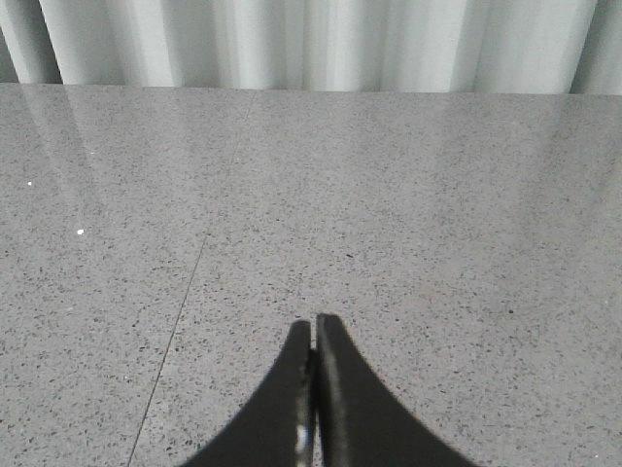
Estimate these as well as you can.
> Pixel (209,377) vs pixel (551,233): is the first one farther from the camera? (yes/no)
No.
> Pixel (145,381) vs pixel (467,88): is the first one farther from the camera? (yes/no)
No.
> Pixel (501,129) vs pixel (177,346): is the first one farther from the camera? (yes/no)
Yes.
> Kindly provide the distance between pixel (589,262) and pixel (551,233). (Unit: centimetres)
4.0 cm.
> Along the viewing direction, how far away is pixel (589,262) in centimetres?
39.1 cm.
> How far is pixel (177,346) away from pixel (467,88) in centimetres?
56.2 cm.
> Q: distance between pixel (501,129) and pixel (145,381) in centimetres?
48.7 cm.
